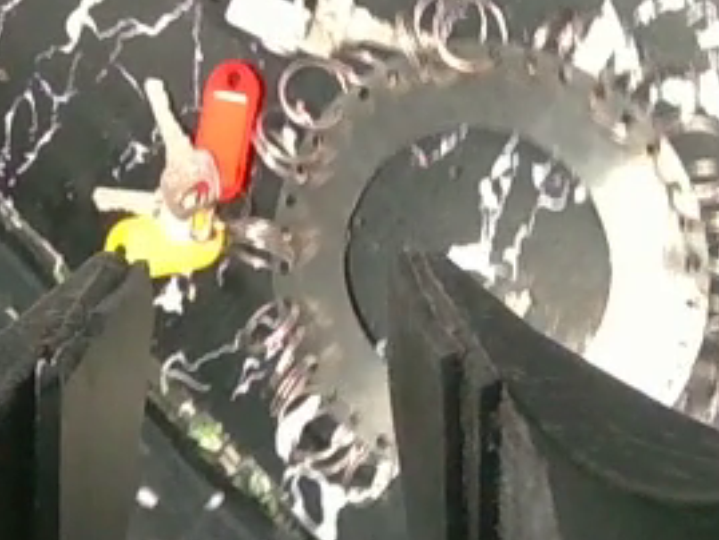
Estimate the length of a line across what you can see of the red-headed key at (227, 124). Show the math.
Actual size ~ 3.9 cm
Edge pixels: (219, 174), (238, 63)
Size in pixels = sqrt((238 - 219)**2 + (174 - 63)**2) = 113 px
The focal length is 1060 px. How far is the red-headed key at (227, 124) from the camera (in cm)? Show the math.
Distance = focal length * actual size / size in pixels = 1060 * 3.9 / 113 = 36.6 cm
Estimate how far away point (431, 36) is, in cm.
33.7
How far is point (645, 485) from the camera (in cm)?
6.3
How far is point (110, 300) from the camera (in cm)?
12.5
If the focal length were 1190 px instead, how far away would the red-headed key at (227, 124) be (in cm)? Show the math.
Distance = focal length * actual size / size in pixels = 1190 * 3.9 / 113 = 41.1 cm
